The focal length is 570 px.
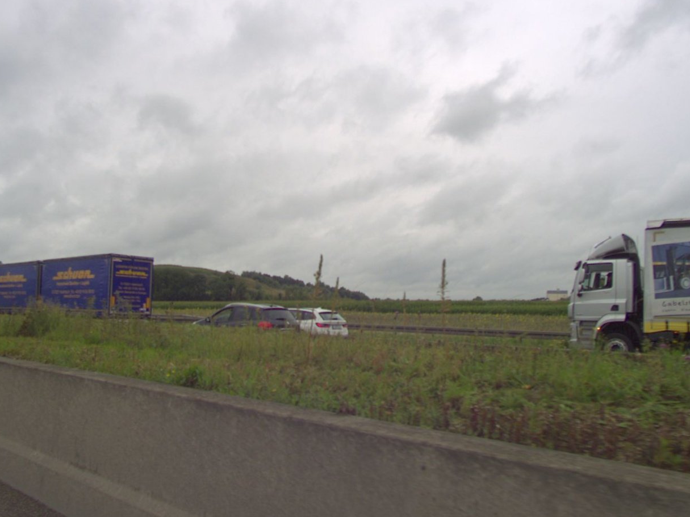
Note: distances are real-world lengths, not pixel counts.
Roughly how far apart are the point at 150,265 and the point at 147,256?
62 centimetres

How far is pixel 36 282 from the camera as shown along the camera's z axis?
1321 inches

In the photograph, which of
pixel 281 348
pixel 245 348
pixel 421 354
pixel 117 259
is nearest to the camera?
pixel 421 354

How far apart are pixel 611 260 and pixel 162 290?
21.6m

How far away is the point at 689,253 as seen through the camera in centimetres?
1557

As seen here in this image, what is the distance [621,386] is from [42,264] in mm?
35707

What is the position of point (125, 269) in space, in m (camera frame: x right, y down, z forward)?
(-11.05, 0.56, 27.92)

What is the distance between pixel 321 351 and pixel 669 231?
13.8 meters

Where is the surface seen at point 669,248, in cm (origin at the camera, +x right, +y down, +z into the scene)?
(873, -24, 1585)

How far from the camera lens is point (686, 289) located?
17.3m

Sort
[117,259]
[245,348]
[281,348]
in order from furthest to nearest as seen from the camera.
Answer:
[117,259], [245,348], [281,348]

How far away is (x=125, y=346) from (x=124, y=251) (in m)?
23.0

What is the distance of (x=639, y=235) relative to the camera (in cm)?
1661

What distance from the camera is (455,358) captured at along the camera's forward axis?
454 cm

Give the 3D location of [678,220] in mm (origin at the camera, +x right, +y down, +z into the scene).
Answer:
(8898, -962, 15760)

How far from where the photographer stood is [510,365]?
4.22m

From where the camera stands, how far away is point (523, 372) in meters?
4.01

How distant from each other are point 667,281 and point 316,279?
1456 centimetres

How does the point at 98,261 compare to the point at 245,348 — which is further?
the point at 98,261

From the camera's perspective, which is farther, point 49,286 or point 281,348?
point 49,286

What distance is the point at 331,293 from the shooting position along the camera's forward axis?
15.6ft

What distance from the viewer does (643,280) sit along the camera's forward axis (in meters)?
16.5
